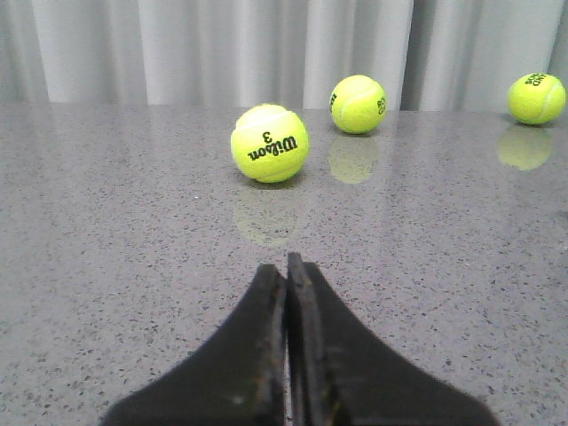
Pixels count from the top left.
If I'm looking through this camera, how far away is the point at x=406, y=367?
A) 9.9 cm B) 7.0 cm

B) 7.0 cm

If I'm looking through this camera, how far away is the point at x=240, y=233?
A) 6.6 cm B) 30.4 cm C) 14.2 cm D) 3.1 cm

B) 30.4 cm

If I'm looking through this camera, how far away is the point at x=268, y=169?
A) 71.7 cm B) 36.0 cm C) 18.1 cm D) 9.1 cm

B) 36.0 cm

